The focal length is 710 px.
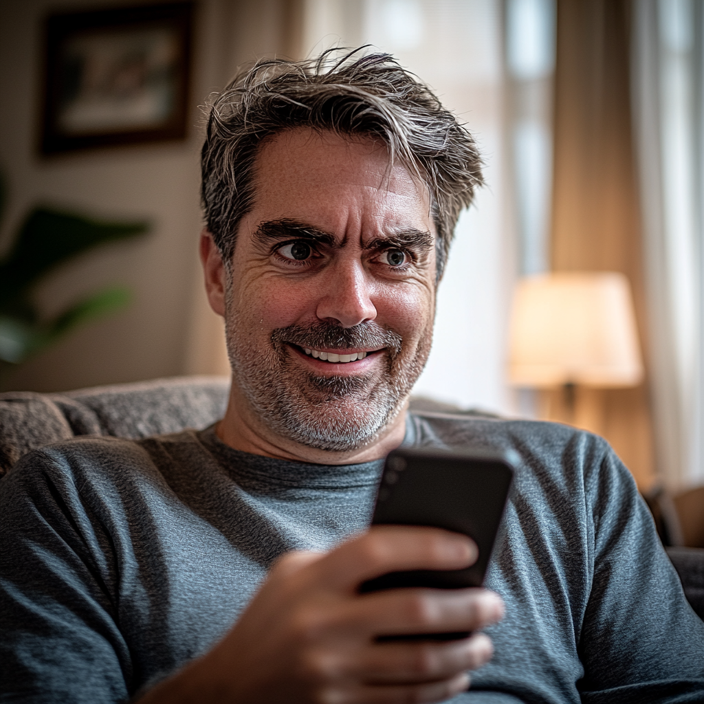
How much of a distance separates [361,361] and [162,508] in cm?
31

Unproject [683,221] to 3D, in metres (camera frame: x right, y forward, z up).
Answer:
(1.13, 2.44, 0.45)

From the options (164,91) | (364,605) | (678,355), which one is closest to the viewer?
(364,605)

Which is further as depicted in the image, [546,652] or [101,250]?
[101,250]

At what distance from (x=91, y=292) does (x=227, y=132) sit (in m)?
2.26

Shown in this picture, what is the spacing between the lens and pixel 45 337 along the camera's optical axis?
2.74 meters

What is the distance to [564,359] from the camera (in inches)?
83.6

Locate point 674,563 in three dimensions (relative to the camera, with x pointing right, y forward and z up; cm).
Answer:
(47, 104, -31)

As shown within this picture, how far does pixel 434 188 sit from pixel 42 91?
271cm

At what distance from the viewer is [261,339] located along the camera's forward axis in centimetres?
95

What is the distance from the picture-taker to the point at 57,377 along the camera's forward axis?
3.12 metres

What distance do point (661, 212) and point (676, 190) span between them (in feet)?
0.33

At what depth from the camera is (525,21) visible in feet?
8.61

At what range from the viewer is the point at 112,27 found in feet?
9.94

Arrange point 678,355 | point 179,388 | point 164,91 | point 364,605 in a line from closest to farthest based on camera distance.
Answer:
point 364,605
point 179,388
point 678,355
point 164,91

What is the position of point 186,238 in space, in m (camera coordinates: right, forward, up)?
(-0.69, 2.97, 0.47)

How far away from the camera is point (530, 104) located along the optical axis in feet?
8.59

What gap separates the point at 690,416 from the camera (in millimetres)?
2389

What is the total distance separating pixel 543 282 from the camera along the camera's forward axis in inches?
86.3

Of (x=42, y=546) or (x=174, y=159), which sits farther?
(x=174, y=159)

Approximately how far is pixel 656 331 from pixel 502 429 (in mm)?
1613

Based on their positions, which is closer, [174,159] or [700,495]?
[700,495]

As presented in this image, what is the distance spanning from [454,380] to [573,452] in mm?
1727
